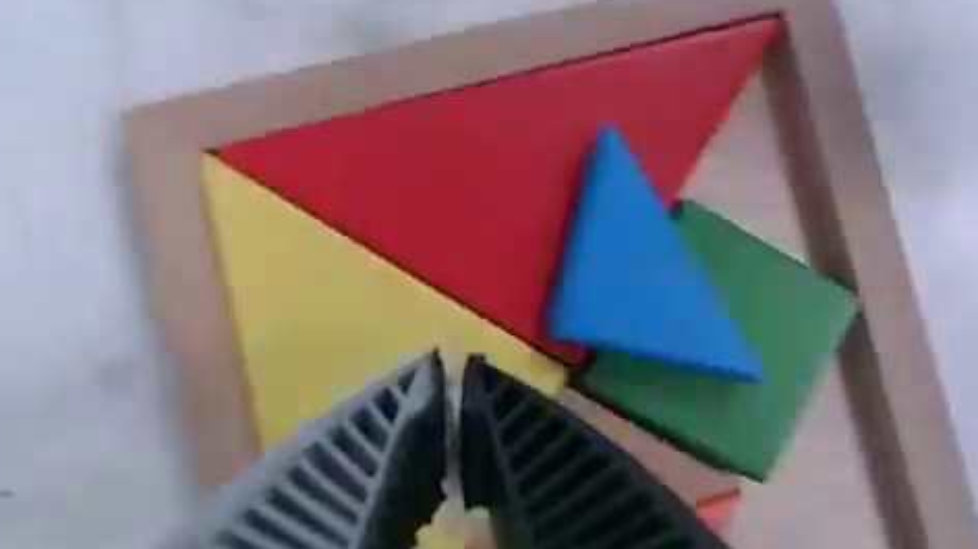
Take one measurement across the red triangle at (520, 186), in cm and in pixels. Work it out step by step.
Physical size ~ 4.5 cm
Edge pixels: (496, 79), (561, 359)
Size in the image = sqrt((561 - 496)**2 + (359 - 79)**2) = 287 px
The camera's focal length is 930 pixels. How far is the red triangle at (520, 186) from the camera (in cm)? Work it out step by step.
Depth = focal length * physical size / size in the image = 930 * 4.5 / 287 = 14.6 cm
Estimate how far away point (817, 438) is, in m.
0.153
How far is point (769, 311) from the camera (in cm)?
14.7
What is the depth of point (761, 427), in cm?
14.5
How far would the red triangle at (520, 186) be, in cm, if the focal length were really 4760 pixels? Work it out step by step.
Depth = focal length * physical size / size in the image = 4760 * 4.5 / 287 = 74.6 cm
